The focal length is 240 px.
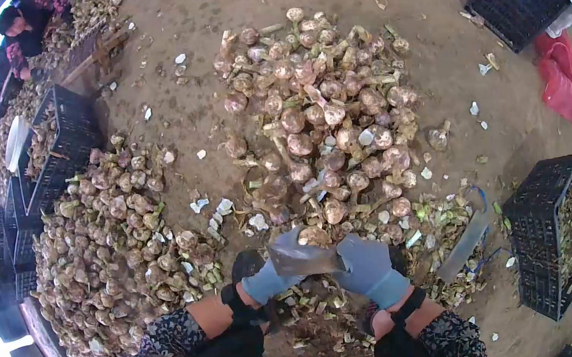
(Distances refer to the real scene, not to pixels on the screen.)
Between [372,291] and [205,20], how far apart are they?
910 mm

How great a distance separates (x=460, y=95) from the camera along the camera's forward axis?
0.54m

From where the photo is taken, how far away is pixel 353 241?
35.3 centimetres

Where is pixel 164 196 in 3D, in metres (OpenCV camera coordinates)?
(-0.356, 0.054, 0.624)

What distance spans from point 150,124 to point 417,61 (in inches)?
33.30

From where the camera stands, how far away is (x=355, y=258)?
33.8cm

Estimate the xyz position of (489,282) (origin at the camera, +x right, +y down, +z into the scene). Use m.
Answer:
(0.653, 0.338, 0.483)

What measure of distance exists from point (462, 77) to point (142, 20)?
4.213ft

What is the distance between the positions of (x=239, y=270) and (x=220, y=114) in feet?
1.36

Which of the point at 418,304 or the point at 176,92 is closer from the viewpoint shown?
the point at 418,304

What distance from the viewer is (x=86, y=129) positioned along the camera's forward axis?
64.0 cm

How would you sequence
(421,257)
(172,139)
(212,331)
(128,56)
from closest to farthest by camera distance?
(212,331)
(421,257)
(172,139)
(128,56)

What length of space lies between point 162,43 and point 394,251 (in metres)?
1.01

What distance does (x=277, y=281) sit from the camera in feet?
1.03

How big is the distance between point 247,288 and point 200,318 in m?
0.09

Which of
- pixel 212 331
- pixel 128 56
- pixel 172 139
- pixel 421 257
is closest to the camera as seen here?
pixel 212 331

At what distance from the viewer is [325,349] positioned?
0.53 meters

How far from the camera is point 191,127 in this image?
0.63m

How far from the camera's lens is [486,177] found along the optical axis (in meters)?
0.51

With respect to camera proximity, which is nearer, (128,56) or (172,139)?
(172,139)

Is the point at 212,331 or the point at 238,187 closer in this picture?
the point at 212,331

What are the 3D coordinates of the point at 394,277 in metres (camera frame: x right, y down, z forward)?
(0.174, 0.161, 0.327)

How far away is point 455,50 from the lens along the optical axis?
0.55 meters
